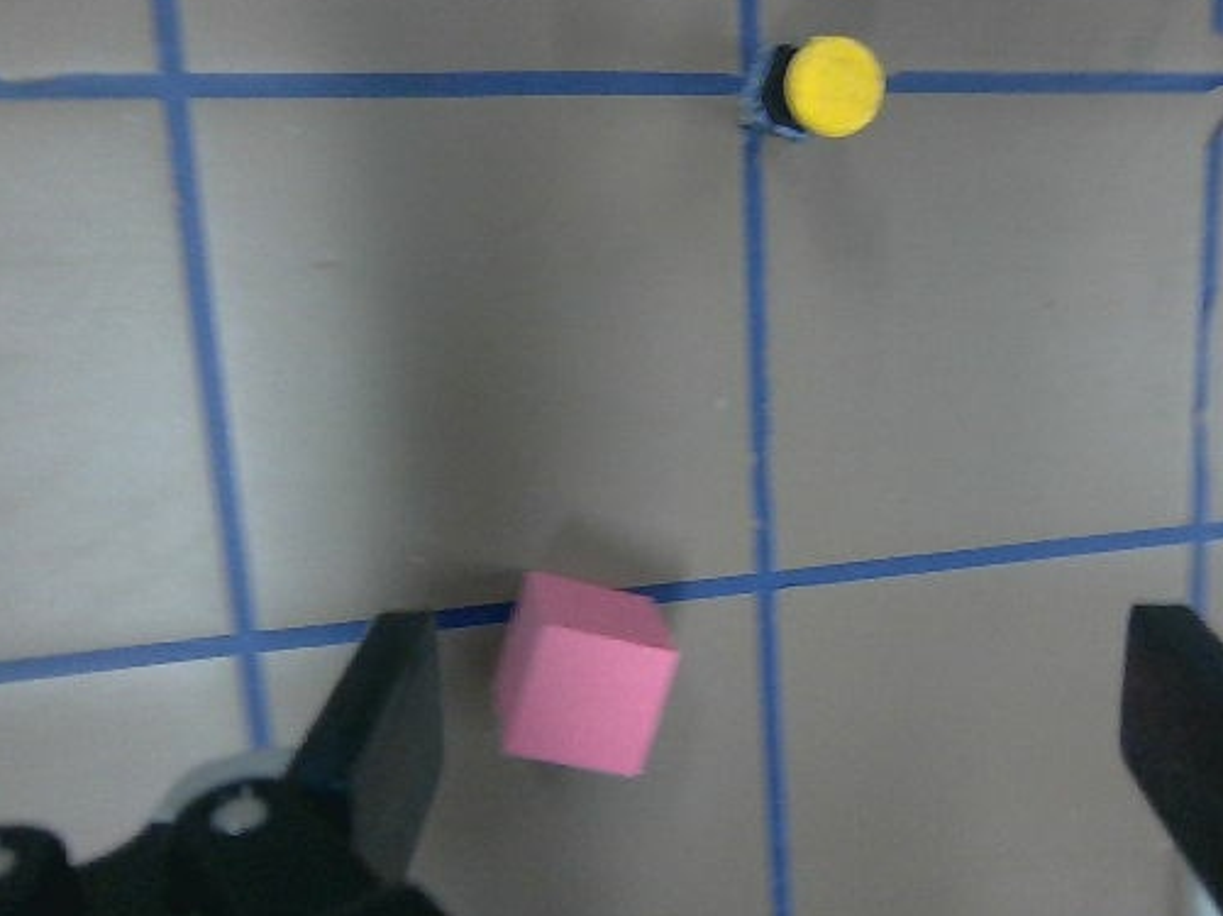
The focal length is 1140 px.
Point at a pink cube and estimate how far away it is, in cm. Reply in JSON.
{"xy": [589, 660], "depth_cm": 47.3}
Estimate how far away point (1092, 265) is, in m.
0.566
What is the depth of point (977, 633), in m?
0.588
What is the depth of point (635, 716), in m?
0.482
